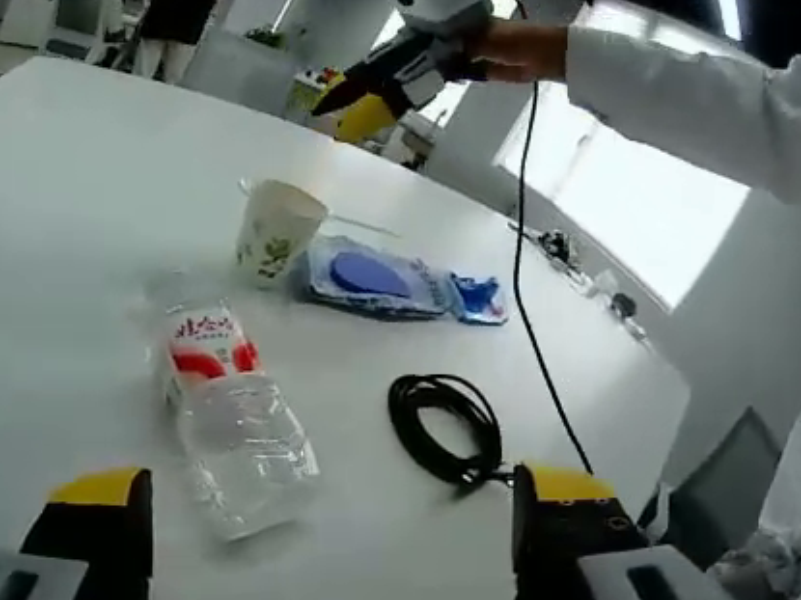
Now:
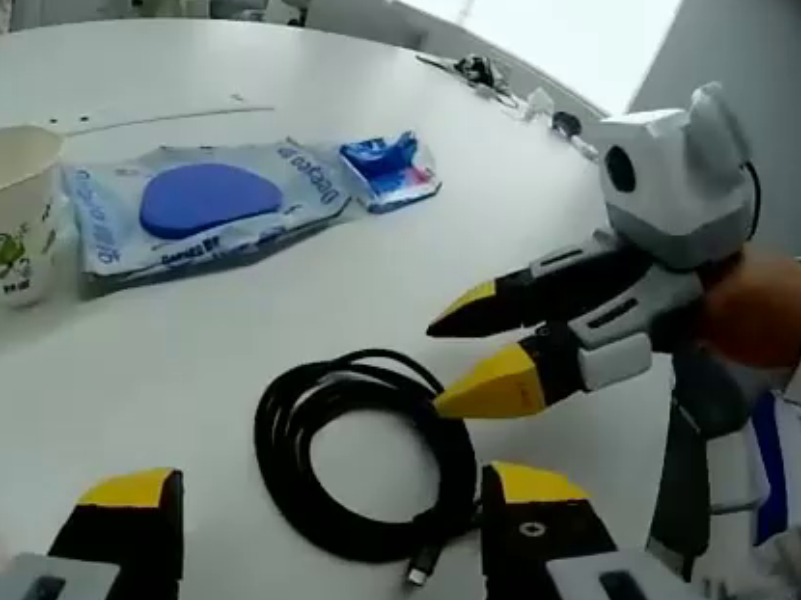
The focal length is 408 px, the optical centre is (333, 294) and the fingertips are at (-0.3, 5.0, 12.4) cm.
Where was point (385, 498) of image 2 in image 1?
[455, 445]
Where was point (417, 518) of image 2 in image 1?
[470, 458]
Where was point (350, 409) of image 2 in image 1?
[438, 406]
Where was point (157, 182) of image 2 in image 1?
[341, 255]
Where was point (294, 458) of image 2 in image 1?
[410, 412]
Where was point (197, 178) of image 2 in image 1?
[364, 263]
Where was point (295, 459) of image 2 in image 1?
[411, 413]
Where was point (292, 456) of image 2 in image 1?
[409, 411]
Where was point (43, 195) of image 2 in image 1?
[306, 231]
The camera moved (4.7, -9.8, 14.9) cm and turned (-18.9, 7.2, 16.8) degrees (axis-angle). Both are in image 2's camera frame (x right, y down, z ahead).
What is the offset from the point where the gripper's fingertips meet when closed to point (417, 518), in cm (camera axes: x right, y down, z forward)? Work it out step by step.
Match in image 1: (470, 458)
Lens distortion: large, but it mostly cancels out here
Without the rotation = (470, 458) rotated by (18.9, -7.2, -16.8) degrees = (428, 280)
Shift in y = 280 - 518 = -238 px
Pixels from centre = 280 - 294 = -14 px
Depth = (focal length * move down - pixels from centre * move ahead) / shift = (408 * (-9.8) - (-14) * 14.9) / (-238) = (-3998.4 - (-208.6)) / (-238) = -3789.8 / (-238) = 15.9 cm
Right of the camera ~ 3.8 cm
Down from the camera ~ 10.0 cm
From the fingertips = (right, down, depth) - fingertips = (3.8, 10.0, 15.9) - (-0.3, 5.0, 12.4) = (4.1, 5.0, 3.5) cm
Between the fingers? no
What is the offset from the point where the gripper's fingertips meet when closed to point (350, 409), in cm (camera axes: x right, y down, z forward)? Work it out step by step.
Match in image 1: (438, 406)
Lens distortion: small
Without the rotation = (438, 406) rotated by (18.9, -7.2, -16.8) degrees = (390, 243)
Shift in y = 243 - 409 = -166 px
Pixels from centre = 243 - 294 = -51 px
Depth = (focal length * move down - pixels from centre * move ahead) / shift = (408 * (-9.8) - (-51) * 14.9) / (-166) = (-3998.4 - (-759.9)) / (-166) = -3238.5 / (-166) = 19.5 cm
Right of the camera ~ 0.9 cm
Down from the camera ~ 5.7 cm
From the fingertips = (right, down, depth) - fingertips = (0.9, 5.7, 19.5) - (-0.3, 5.0, 12.4) = (1.2, 0.7, 7.1) cm
Between the fingers? no
